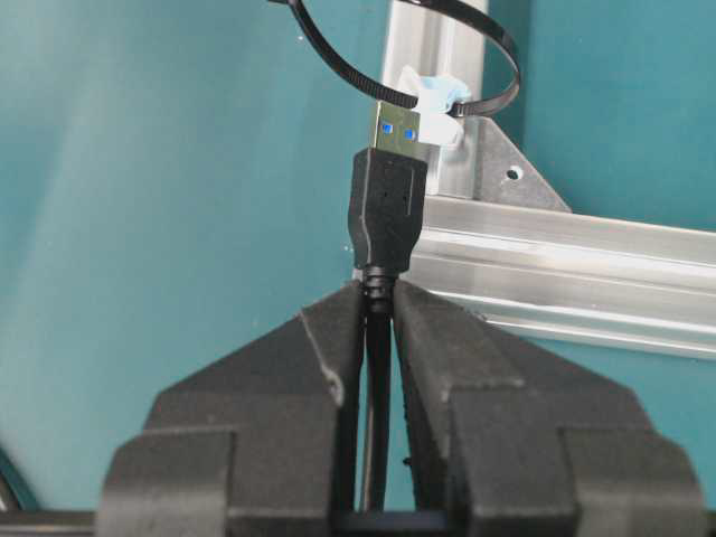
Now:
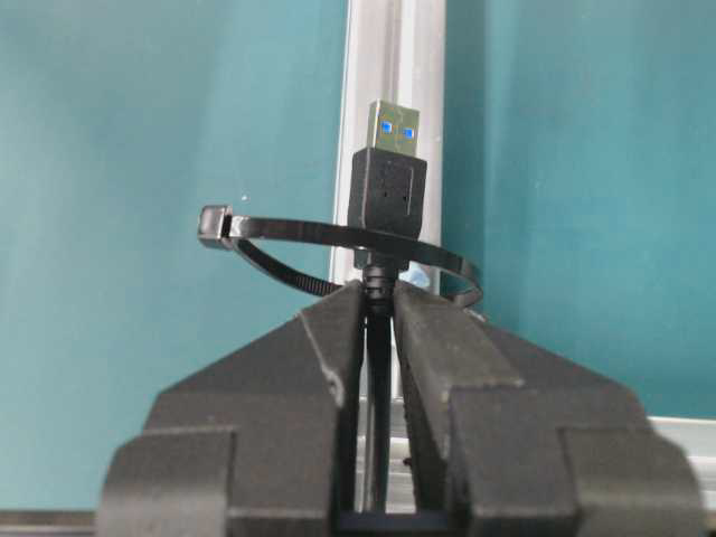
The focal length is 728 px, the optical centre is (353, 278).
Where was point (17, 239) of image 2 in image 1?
[97, 62]
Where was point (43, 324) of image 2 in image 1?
[117, 135]
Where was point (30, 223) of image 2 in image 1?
[110, 49]
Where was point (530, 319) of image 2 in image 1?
[569, 157]
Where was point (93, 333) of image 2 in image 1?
[161, 145]
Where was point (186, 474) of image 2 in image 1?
on the gripper
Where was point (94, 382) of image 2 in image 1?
[161, 186]
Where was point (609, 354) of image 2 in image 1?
[643, 193]
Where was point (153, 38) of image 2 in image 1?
out of view
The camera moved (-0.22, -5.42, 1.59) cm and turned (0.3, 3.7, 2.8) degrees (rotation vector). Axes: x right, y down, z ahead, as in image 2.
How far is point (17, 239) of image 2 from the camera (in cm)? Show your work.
Match in image 1: (97, 62)
Lens distortion: small
Without the rotation = (97, 62) rotated by (-0.3, -3.7, -2.8) degrees = (33, 75)
Disparity in y = 75 − 239 = -164 px
Pixels from centre = 75 − 278 = -203 px
Depth = (focal length × move down − pixels from centre × move ahead) / disparity = (728 × (-5.42) − (-203) × 1.59) / (-164) = (-3945.76 − (-322.77)) / (-164) = -3622.99 / (-164) = 22.1 cm
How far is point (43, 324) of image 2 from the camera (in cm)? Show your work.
Match in image 1: (117, 135)
Lens distortion: small
Without the rotation = (117, 135) rotated by (-0.3, -3.7, -2.8) degrees = (57, 149)
Disparity in y = 149 − 324 = -175 px
Pixels from centre = 149 − 278 = -129 px
Depth = (focal length × move down − pixels from centre × move ahead) / disparity = (728 × (-5.42) − (-129) × 1.59) / (-175) = (-3945.76 − (-205.11)) / (-175) = -3740.65 / (-175) = 21.4 cm
